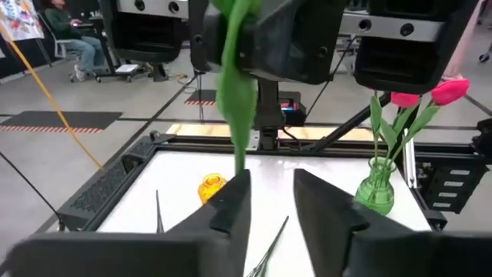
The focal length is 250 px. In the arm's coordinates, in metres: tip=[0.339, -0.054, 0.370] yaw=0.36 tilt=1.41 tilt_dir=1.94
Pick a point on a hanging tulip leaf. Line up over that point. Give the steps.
Hanging tulip leaf: pixel (234, 91)
Where the gripper would land: (271, 184)
Gap right in the picture ≈ -0.013 m
Gap up in the picture ≈ -0.013 m, after correcting for the viewing angle (in raw pixels, the point is above the landing spot)
Picture right, in the arm's axes = (cos(yaw), sin(yaw)) = (cos(0.36), sin(0.36)) = (0.936, 0.352)
Picture up, in the arm's axes = (-sin(yaw), cos(yaw)) = (-0.352, 0.936)
Move = gap right × picture right + gap up × picture up = -0.013 × (0.936, 0.352) + (-0.013) × (-0.352, 0.936) = (-0.008, -0.017) m
Target = tip + move = (0.339, -0.054) + (-0.008, -0.017) = (0.331, -0.071) m
Length of the move = √((-0.008)² + (-0.017)²) = 0.019 m
Lined up before moving (within 0.02 m)? 0.019 < 0.02, so yes
